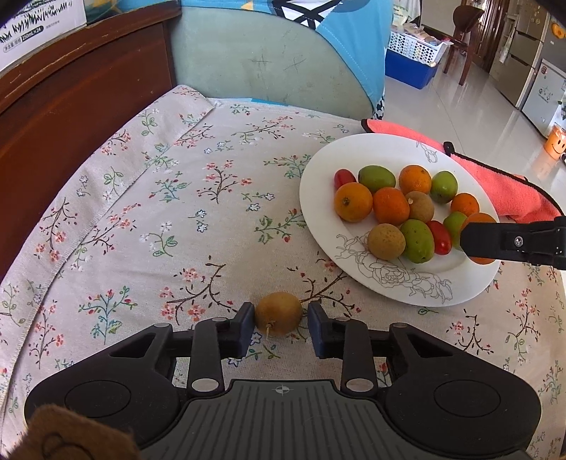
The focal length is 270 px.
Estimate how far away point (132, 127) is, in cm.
25.6
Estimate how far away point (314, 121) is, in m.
0.334
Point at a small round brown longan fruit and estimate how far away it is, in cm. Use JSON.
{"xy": [278, 312], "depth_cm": 14.9}
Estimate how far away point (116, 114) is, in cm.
25.5
